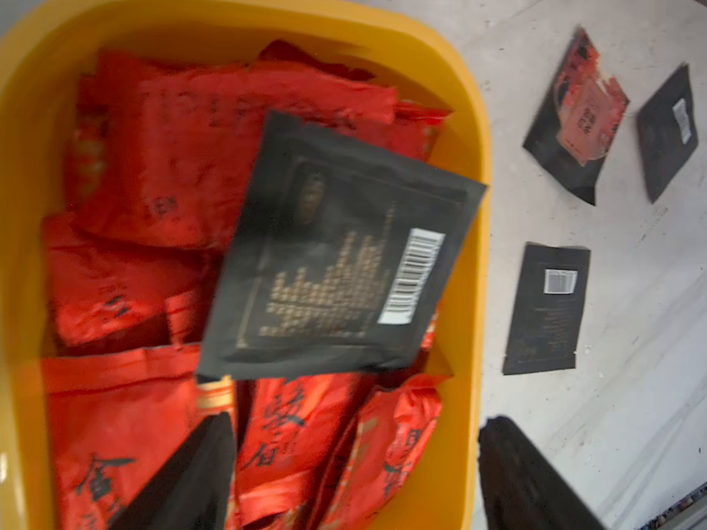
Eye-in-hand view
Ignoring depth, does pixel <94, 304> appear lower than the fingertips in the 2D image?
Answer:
No
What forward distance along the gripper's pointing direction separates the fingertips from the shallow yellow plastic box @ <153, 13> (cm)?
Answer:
6.1 centimetres
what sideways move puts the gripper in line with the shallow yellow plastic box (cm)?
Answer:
Left by 5.7 centimetres
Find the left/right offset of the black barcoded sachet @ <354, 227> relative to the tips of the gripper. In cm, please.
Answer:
Left by 0.3 centimetres
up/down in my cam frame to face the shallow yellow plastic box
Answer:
Up
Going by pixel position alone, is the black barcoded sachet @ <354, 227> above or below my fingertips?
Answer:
Above
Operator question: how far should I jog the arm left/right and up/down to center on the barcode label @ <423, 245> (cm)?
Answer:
Right by 2.2 centimetres / up by 0.8 centimetres
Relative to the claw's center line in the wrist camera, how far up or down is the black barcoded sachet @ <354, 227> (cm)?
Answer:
Up by 2.2 centimetres
